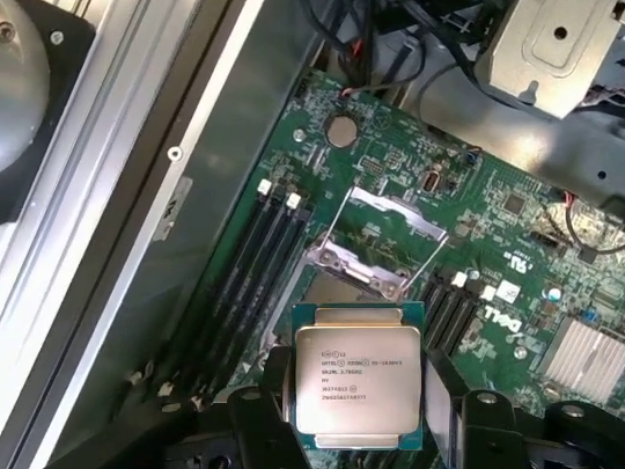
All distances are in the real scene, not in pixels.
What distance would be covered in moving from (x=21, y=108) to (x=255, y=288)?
198 mm

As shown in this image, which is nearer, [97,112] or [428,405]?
[428,405]

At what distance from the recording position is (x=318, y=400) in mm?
139

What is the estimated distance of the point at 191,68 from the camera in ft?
0.48

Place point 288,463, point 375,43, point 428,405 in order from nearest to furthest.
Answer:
point 288,463 < point 428,405 < point 375,43

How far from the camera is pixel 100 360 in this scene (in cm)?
16.3

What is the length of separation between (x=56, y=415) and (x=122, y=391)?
127mm

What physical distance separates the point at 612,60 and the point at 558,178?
3.34 inches

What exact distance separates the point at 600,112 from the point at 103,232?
0.30 meters

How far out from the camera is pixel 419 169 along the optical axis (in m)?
0.29

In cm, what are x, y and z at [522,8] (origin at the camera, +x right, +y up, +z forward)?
(9.8, 10.6, 20.9)

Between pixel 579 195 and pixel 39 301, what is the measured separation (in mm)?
393

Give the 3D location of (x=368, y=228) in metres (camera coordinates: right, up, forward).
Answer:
(0.037, 0.004, 0.299)

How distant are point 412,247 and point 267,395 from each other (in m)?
0.21

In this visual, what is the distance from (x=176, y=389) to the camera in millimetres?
300

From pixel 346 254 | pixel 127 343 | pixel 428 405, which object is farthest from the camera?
pixel 346 254

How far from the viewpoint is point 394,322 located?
0.15 metres

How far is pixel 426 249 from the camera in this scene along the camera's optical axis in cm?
29.7

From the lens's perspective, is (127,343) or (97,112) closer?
(127,343)

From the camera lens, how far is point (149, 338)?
27.4cm

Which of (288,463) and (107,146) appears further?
(107,146)

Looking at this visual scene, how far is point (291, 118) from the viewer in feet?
0.98

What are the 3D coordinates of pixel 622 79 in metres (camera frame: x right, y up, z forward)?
(0.175, 0.088, 0.252)
